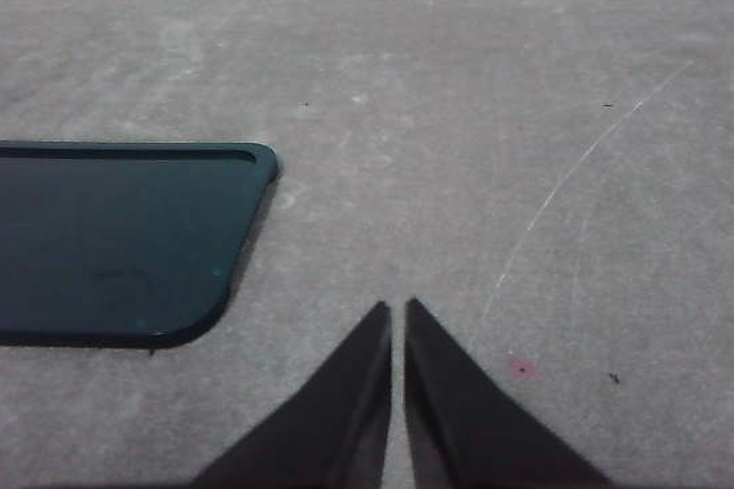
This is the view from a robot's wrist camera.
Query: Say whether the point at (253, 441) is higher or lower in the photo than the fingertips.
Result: Lower.
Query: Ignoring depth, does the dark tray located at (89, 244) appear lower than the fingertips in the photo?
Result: No.
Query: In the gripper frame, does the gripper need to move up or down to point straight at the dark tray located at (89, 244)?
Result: Down.
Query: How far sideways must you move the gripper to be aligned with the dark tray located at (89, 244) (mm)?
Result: 160 millimeters to the left.
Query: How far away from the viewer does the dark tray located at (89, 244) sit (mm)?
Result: 319 millimeters.
